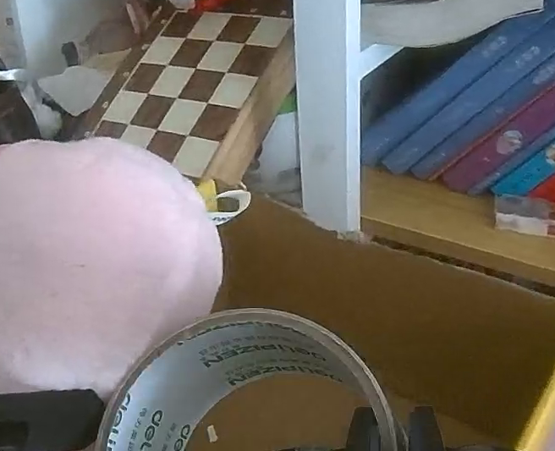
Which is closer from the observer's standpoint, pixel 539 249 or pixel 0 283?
pixel 0 283

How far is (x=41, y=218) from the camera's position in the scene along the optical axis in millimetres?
167

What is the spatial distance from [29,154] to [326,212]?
308mm

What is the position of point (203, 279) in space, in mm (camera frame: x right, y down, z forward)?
(-21, 15, 179)

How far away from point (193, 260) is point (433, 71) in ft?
1.16

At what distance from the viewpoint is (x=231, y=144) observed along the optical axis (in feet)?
1.48

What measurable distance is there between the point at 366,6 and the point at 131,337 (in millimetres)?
312

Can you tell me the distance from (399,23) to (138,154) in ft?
0.91

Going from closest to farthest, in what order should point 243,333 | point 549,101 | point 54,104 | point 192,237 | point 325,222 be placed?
point 243,333, point 192,237, point 549,101, point 325,222, point 54,104

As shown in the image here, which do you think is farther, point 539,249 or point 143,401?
point 539,249

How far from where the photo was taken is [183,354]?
6.37 inches

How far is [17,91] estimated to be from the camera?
492 mm

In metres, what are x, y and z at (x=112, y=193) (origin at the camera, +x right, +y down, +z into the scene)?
(-0.046, -0.009, 0.170)

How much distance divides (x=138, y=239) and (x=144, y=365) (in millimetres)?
34

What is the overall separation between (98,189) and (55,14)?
1.960 feet

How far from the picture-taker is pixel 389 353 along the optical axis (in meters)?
0.33

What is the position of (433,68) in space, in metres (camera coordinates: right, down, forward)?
(0.119, -0.125, 0.473)

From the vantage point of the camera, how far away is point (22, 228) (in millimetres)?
168

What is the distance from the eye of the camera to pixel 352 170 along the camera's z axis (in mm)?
442

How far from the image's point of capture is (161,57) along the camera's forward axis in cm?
51.3

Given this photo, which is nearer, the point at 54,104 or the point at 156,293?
the point at 156,293

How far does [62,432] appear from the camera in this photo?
0.503 ft

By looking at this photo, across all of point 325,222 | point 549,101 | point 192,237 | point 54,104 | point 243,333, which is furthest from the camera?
point 54,104
